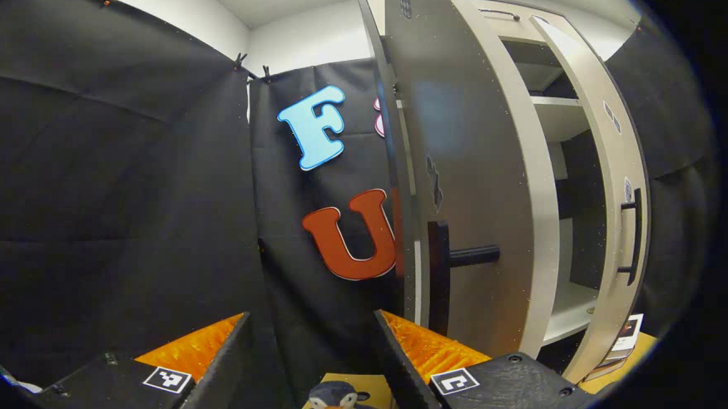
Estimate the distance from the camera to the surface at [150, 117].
19.0 in
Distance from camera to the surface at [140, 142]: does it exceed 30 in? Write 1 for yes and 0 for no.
0
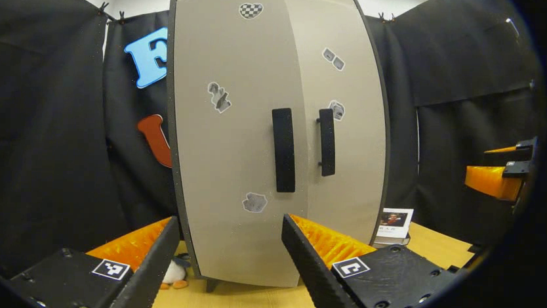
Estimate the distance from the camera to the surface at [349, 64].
16.9 in
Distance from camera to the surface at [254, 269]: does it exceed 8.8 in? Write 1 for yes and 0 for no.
1
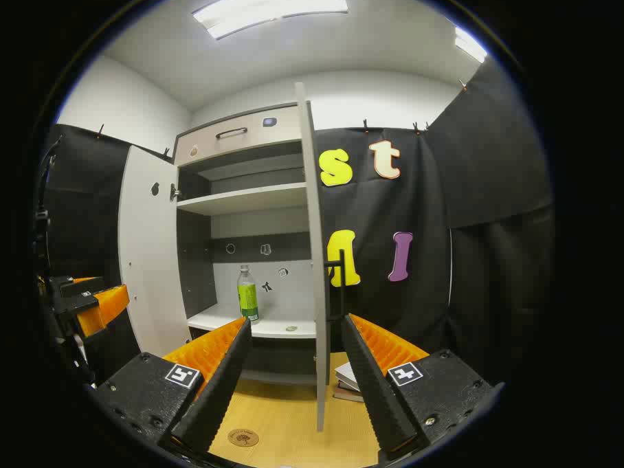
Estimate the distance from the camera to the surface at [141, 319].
14.5 in
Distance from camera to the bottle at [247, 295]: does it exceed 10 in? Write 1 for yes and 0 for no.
1
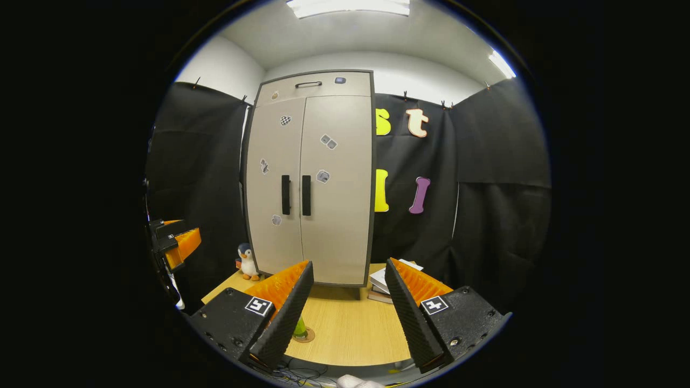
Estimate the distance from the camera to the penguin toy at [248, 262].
29.9 in
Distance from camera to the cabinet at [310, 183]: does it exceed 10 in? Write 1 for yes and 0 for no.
1
